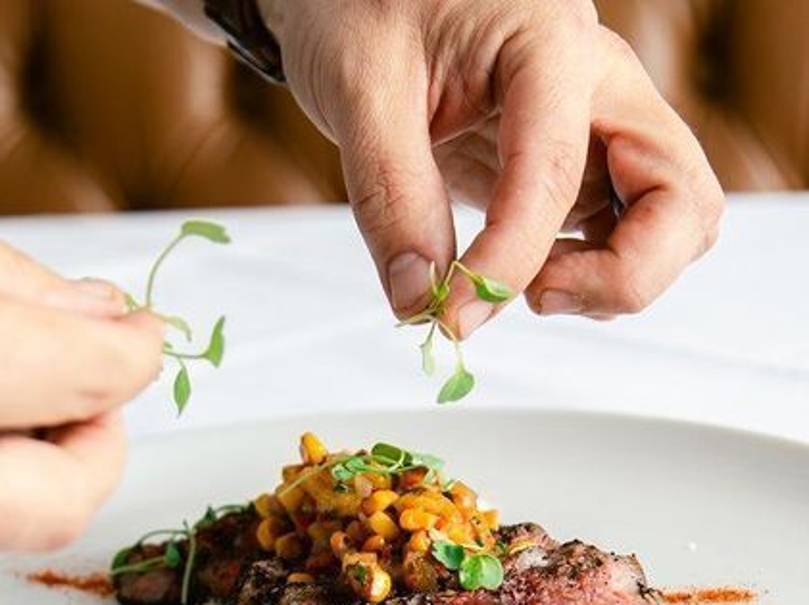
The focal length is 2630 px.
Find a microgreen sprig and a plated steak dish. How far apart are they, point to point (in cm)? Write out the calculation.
Microgreen sprig: pixel (177, 321), depth: about 58.4 cm
Plated steak dish: pixel (417, 596), depth: about 61.9 cm
Difference across the image: about 8.2 cm
Depth difference = 61.9 - 58.4 = 3.5 cm
Straight-line distance = sqrt(difference across the image^2 + depth difference^2) = sqrt(8.2^2 + 3.5^2) = 8.9 cm
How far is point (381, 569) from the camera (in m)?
0.621
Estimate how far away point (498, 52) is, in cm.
69.0
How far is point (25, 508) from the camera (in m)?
0.500
